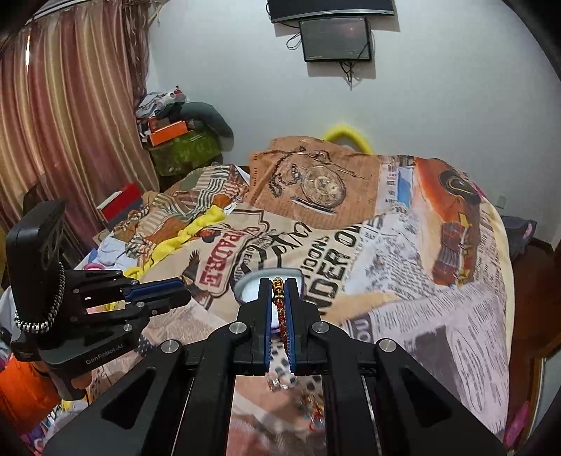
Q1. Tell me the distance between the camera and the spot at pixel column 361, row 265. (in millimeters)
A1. Approx. 325 mm

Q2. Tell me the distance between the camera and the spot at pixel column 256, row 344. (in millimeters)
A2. Approx. 73 mm

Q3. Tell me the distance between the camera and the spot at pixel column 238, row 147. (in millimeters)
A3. Approx. 1697 mm

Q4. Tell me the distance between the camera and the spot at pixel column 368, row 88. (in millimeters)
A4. Approx. 966 mm

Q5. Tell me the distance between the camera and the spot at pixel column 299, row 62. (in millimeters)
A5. Approx. 1037 mm

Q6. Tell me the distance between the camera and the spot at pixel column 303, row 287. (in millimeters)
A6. Approx. 288 mm

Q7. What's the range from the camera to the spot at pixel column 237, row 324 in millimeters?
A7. Approx. 80 mm

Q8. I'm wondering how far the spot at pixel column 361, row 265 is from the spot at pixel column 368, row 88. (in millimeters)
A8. Approx. 1172 mm

